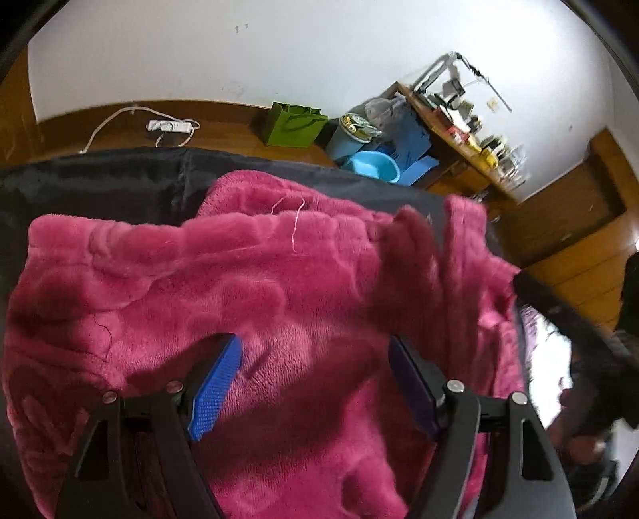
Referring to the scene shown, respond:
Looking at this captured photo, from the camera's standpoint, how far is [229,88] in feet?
3.35

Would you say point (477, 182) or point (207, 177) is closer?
point (207, 177)

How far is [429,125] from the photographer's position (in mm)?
1047

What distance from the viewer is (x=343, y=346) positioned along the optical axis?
0.14m

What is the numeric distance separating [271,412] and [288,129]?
145.0 centimetres

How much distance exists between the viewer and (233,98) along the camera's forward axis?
1.09 m

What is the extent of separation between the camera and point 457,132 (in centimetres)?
115.0

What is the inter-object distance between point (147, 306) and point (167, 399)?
6.7cm

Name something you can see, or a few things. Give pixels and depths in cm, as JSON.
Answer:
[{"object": "green bag", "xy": [293, 125], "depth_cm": 122.5}, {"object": "pink fleece garment", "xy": [248, 303], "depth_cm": 13.1}, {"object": "dark cover", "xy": [119, 179], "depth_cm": 15.9}]

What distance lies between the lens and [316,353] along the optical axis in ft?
0.44

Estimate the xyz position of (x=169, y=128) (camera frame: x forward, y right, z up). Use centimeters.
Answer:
(103.0, -82.4, 81.7)

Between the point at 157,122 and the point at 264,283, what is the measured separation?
1504 mm

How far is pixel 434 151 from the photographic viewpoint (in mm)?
1237

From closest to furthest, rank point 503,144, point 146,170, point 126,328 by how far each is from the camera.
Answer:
point 126,328 → point 146,170 → point 503,144

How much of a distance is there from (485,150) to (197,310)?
212.6 centimetres

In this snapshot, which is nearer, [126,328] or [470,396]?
[470,396]

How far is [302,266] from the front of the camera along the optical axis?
14.9 cm

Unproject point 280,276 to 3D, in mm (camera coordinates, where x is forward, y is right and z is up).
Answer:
(142, -21, -2)
